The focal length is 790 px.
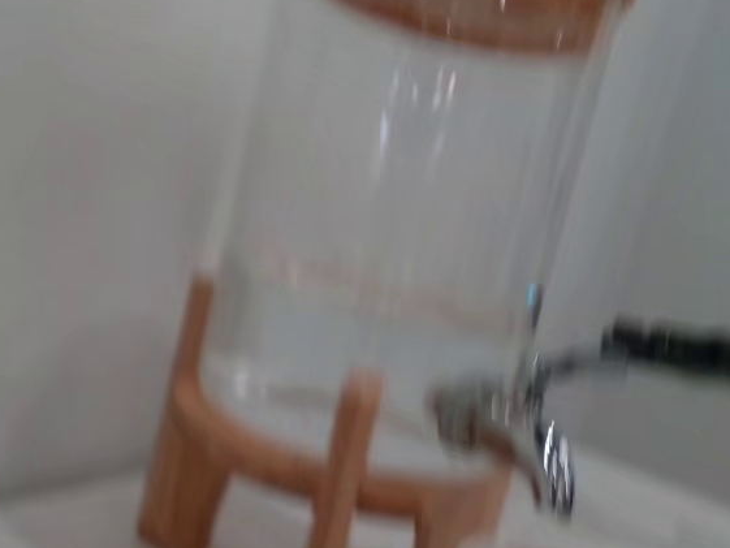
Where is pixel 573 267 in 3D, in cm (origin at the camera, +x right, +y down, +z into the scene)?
(24.1, -0.8, 91.8)

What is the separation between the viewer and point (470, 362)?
321 mm

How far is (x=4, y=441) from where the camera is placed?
0.430 m

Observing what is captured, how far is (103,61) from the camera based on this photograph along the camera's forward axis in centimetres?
40.8

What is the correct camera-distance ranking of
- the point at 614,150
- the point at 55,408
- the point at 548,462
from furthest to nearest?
1. the point at 614,150
2. the point at 55,408
3. the point at 548,462

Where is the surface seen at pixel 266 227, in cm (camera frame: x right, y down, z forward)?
(-4.2, -2.0, 33.3)

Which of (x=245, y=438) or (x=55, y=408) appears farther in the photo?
(x=55, y=408)

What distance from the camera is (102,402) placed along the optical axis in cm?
47.8

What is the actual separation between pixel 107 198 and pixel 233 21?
0.129m

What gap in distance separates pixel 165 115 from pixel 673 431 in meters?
0.826

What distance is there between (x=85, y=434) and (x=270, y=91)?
24.9cm

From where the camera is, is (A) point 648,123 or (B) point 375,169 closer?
(B) point 375,169

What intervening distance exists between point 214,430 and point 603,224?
0.737 metres

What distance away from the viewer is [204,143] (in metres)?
0.483

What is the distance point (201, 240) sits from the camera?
1.658 feet

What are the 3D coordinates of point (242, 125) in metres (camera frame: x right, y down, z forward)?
(-0.078, -0.094, 0.503)

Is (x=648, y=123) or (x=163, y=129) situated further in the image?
(x=648, y=123)

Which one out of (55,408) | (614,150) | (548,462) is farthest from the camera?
(614,150)

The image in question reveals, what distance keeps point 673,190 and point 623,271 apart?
11.9 centimetres

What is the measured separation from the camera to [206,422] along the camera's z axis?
0.321 m

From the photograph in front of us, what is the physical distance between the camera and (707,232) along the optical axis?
983 mm

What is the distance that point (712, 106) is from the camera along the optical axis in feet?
3.199

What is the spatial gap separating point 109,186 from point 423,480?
241 millimetres
